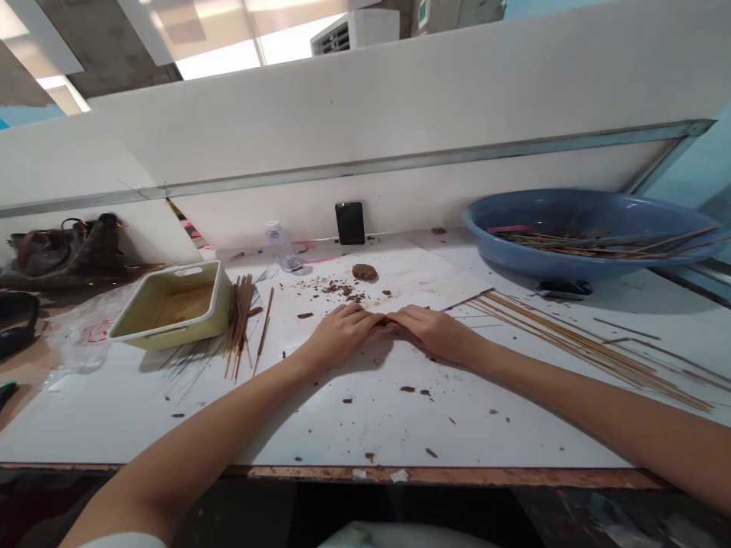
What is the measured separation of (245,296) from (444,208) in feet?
2.15

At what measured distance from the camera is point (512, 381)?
351 millimetres

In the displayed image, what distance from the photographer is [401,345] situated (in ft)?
1.41

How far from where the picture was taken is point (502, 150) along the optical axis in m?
0.57

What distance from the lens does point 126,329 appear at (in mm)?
443

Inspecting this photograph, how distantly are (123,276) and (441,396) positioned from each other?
3.203 ft

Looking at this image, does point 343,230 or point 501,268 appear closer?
point 501,268

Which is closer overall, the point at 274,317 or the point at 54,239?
the point at 274,317

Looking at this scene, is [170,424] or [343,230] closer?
[170,424]

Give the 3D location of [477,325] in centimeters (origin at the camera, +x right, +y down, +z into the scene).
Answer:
(19.8, 12.4, 47.0)

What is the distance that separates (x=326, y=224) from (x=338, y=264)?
193mm

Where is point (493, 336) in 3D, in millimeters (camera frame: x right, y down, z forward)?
(216, 143, 451)

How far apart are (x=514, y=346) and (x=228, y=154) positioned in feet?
2.59

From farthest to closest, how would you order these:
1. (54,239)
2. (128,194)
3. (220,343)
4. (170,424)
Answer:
(54,239) → (128,194) → (220,343) → (170,424)

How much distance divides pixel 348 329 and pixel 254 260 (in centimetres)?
51.8

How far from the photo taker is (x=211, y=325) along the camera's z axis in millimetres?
469

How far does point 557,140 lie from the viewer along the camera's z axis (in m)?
0.57

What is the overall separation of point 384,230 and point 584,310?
0.52 meters

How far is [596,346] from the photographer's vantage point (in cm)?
44.4

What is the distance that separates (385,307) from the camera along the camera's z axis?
49.9 cm

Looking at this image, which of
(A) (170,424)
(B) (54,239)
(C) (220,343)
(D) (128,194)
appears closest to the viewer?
(A) (170,424)

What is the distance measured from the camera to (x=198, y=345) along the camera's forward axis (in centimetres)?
43.5

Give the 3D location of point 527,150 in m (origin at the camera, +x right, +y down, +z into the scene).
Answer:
(0.344, -0.358, 0.579)
